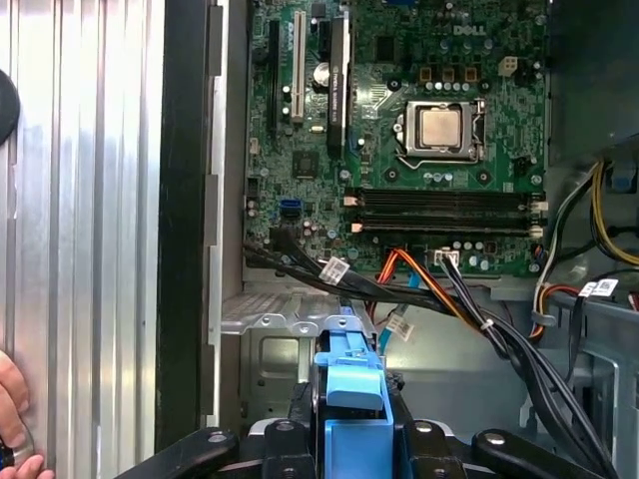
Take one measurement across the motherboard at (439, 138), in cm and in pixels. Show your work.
True size ≈ 24.4 cm
Edges: (248, 138), (545, 138)
Size in the image = 545 - 248 = 297 px
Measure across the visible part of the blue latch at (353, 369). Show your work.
True size ≈ 1.8 cm
Edges: (328, 368), (384, 372)
Size in the image = sqrt((384 - 328)^2 + (372 - 368)^2) = 56 px
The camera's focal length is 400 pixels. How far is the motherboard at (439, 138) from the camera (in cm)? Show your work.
Distance from the camera = focal length * true size / size in the image = 400 * 24.4 / 297 = 32.9 cm
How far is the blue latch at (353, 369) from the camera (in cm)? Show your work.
Distance from the camera = focal length * true size / size in the image = 400 * 1.8 / 56 = 12.9 cm
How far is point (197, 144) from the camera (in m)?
0.169
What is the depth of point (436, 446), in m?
0.099
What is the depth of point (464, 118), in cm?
31.9
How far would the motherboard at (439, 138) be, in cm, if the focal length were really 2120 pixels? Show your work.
Distance from the camera = focal length * true size / size in the image = 2120 * 24.4 / 297 = 174.2 cm
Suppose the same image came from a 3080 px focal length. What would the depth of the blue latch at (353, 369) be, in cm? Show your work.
Distance from the camera = focal length * true size / size in the image = 3080 * 1.8 / 56 = 99.0 cm
